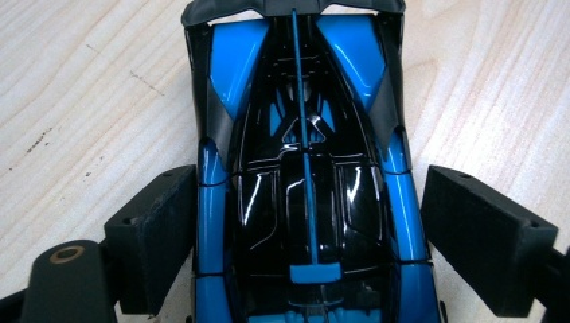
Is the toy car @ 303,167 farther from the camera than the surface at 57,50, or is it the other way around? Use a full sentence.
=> In terms of distance to the camera, between the toy car @ 303,167 and the surface at 57,50 the larger belongs to the surface at 57,50.
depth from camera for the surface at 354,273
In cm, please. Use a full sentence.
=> The distance between the lens and the surface at 354,273 is 7.0 centimeters.
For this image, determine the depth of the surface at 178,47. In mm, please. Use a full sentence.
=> Along the camera's viewing axis, the surface at 178,47 is 127 millimeters out.
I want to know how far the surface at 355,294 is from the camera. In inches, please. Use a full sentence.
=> Relative to the camera, the surface at 355,294 sits at a depth of 2.7 inches.
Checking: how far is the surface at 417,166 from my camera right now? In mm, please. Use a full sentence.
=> The range from the camera to the surface at 417,166 is 109 millimeters.
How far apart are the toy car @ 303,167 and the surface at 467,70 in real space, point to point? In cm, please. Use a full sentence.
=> The surface at 467,70 lies at a distance from the toy car @ 303,167 of about 9.5 centimeters.
